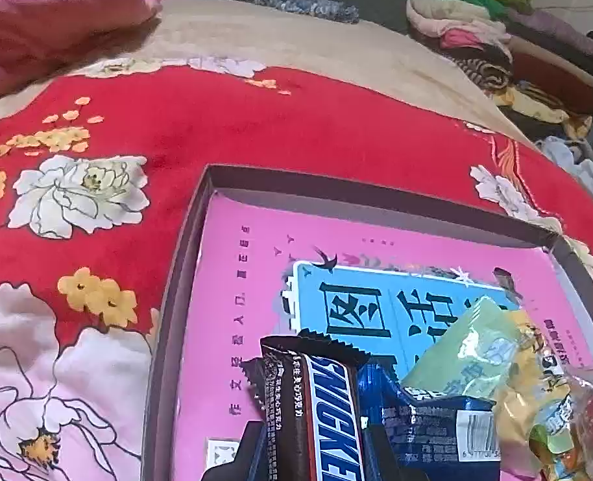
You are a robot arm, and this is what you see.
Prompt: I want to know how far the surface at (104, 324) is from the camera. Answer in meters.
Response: Close to 0.17 m.

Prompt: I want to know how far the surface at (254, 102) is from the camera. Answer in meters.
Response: Close to 0.44 m.

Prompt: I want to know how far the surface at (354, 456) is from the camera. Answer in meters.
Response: Close to 0.10 m.

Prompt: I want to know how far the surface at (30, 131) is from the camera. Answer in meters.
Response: Close to 0.32 m.

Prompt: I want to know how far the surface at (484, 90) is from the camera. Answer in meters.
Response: Close to 1.40 m.

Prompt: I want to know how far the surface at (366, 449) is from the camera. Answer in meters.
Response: Close to 0.10 m.

